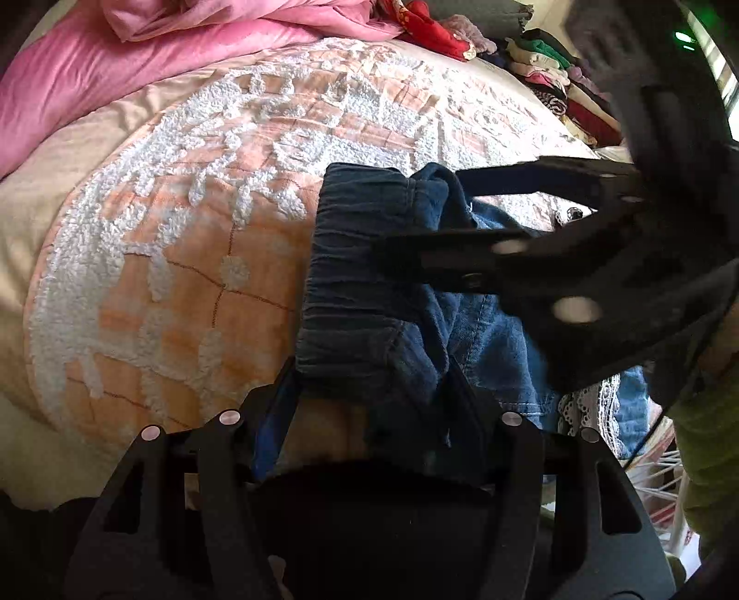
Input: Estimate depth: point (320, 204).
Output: Roughly 10.3 centimeters from the viewpoint.
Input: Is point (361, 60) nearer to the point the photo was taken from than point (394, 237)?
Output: no
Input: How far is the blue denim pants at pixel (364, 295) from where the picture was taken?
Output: 9.3 centimeters.
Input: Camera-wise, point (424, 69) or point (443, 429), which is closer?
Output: Point (443, 429), I think.
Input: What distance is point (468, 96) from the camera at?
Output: 40.8 centimeters, roughly.
